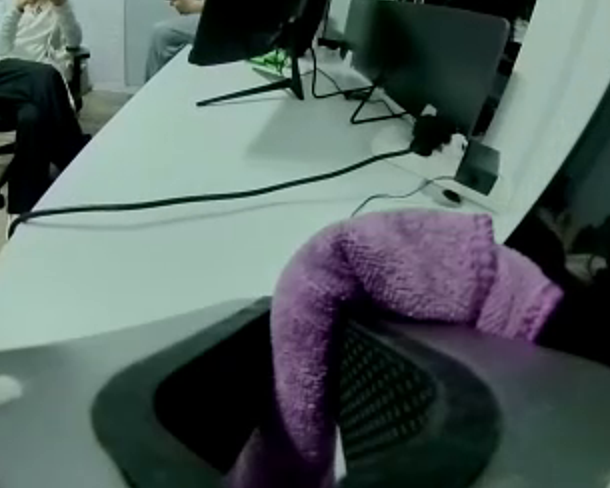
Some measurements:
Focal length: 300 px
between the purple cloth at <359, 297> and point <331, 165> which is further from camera It's point <331, 165>.
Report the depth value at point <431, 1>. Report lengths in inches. It's 35.5 inches away.
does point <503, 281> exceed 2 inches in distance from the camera Yes.
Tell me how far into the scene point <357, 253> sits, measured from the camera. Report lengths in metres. Roughly 0.094 metres.
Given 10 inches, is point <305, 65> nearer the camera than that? No.
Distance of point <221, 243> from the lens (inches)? Approximately 11.1 inches.
